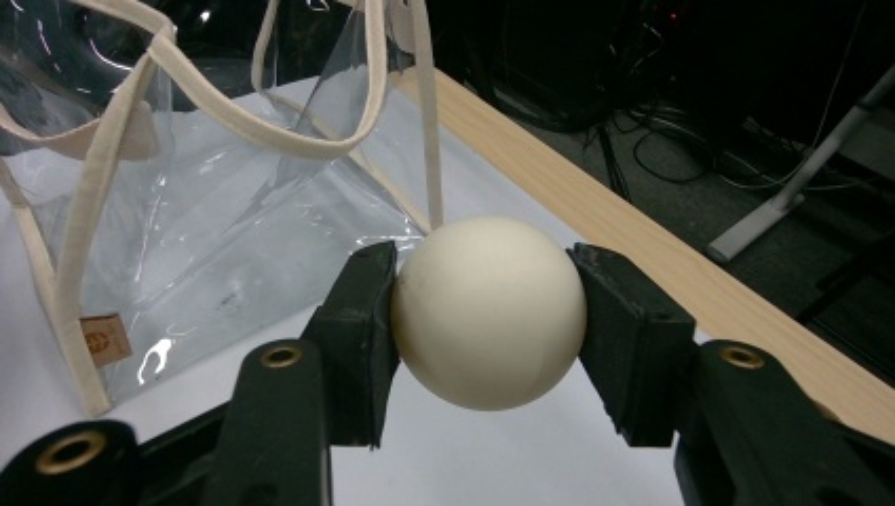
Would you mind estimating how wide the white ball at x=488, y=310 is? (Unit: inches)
1.5 in
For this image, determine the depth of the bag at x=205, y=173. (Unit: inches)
15.6 in
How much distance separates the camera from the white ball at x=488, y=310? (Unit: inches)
3.2 in
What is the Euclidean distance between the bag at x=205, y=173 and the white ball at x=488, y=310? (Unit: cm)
39.1 cm
